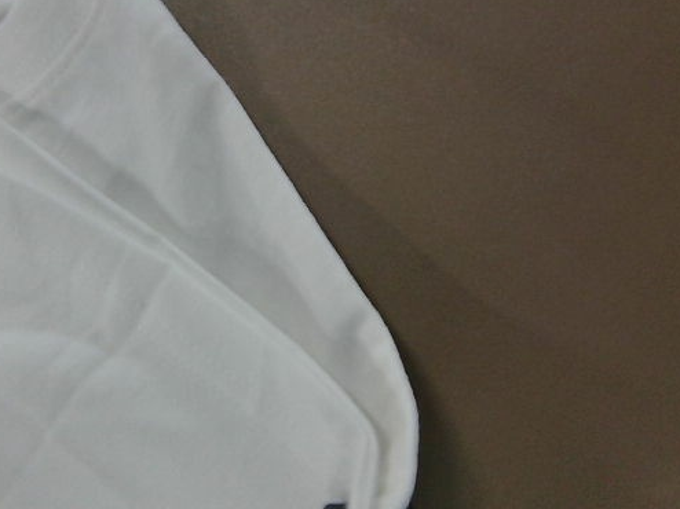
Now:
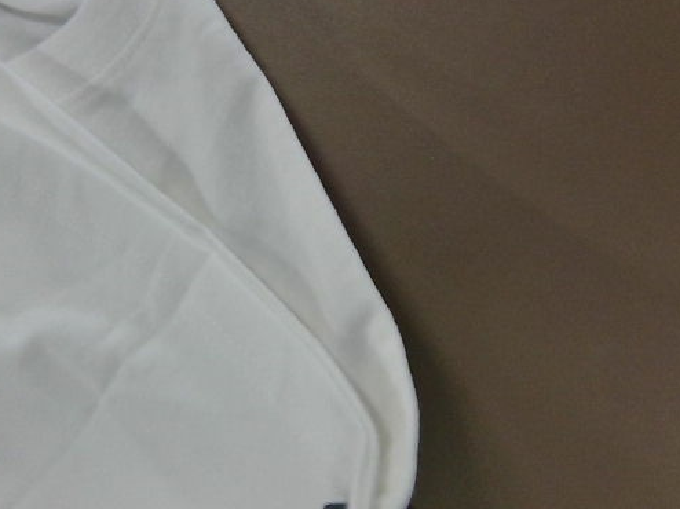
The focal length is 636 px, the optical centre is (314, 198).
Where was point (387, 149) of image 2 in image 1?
[423, 237]
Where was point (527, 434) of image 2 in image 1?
out of view
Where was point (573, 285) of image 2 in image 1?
[634, 405]
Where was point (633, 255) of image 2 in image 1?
out of view
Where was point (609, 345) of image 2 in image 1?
[674, 478]
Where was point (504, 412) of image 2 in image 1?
out of view
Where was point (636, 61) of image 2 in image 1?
out of view
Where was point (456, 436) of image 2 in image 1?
out of view
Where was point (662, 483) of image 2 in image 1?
out of view
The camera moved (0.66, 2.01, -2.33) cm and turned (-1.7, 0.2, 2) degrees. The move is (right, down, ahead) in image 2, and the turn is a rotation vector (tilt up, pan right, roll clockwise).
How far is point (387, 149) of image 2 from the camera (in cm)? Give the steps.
Match in image 1: (423, 237)
Lens distortion: small
With the camera's turn undone = (423, 237) rotated by (1.7, -0.2, -2) degrees = (422, 214)
Disparity in y = 214 - 149 = 65 px
Pixels from centre = 214 - 198 = 16 px
Depth = (focal length * move down - pixels from centre * move ahead) / disparity = (636 * 2.01 - 16 * (-2.33)) / 65 = (1278.36 - (-37.28)) / 65 = 1315.64 / 65 = 20.2 cm
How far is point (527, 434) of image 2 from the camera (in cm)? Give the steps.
Match in image 1: out of view, so can't triangulate
Depth ≈ 19.1 cm
